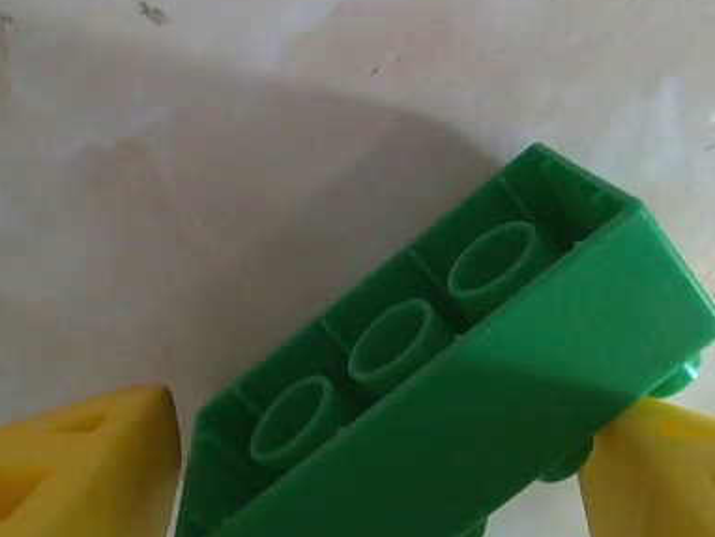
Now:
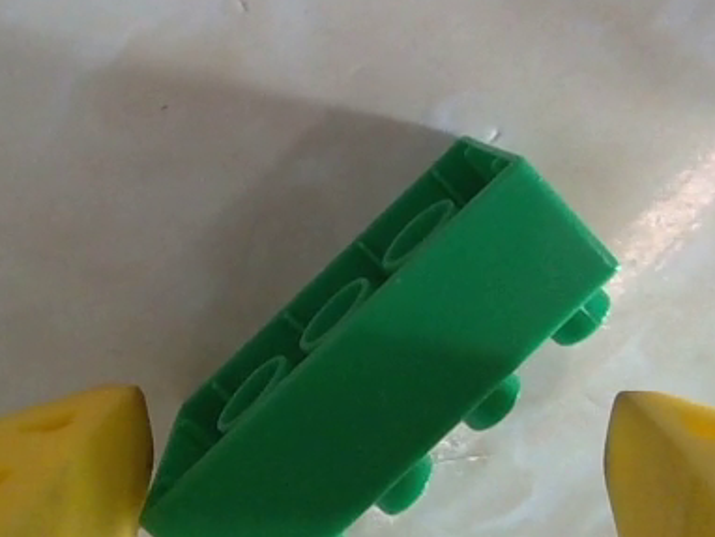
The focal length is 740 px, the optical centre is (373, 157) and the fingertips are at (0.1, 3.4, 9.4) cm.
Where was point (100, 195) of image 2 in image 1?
[299, 160]
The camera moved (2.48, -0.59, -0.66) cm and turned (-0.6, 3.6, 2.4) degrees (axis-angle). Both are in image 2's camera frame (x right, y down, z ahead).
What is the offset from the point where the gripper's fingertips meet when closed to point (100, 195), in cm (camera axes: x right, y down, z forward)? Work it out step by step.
Same point in image 1: (299, 160)
Lens distortion: small
Without the rotation = (299, 160) rotated by (0.6, -3.6, -2.4) degrees = (252, 156)
Disparity in x = 252 - 100 = 152 px
Pixels from centre = 252 - 373 = -121 px
Depth = (focal length * move right - pixels from centre * move ahead) / disparity = (740 * 2.48 - (-121) * (-0.66)) / 152 = (1835.2 - 79.86) / 152 = 1755.34 / 152 = 11.5 cm
Right of the camera = (x - centre x) * depth / focal length = (100 - 373) * 11.5 / 740 = -4.2 cm
Down from the camera = (y - centre y) * depth / focal length = (195 - 157) * 11.5 / 740 = 0.6 cm
From the fingertips = (right, down, depth) - fingertips = (-4.2, 0.6, 11.5) - (0.1, 3.4, 9.4) = (-4.3, -2.8, 2.1) cm
If I closed now, would that point be between the fingertips? no
